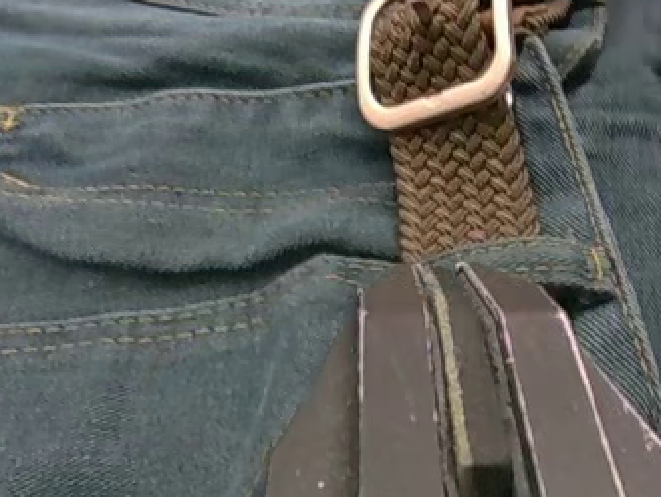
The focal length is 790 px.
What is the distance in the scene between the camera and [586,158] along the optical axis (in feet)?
0.69

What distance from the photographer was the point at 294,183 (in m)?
0.22

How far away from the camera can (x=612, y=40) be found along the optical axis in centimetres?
24.7

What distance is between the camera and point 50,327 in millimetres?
200

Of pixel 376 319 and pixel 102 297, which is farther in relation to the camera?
pixel 102 297

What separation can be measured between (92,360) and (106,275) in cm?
2.5

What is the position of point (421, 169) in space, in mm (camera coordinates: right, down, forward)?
(24, -20, 204)

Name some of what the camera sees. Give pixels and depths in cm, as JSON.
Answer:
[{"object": "silver buckle", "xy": [433, 34], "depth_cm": 21.1}, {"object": "braided belt", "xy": [453, 140], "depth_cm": 20.4}]

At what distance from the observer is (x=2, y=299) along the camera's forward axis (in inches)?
8.17

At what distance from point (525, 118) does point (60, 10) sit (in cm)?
17.4

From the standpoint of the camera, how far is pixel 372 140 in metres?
0.22

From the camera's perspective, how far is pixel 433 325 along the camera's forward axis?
0.07 m

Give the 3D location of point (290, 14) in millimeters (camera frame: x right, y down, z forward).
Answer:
(-14, -82, 282)

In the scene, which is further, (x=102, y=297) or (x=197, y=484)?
(x=102, y=297)

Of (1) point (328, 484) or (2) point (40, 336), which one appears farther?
(2) point (40, 336)

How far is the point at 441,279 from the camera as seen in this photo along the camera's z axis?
0.08 metres

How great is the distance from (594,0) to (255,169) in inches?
4.90

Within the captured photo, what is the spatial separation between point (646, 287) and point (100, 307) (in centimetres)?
13.5
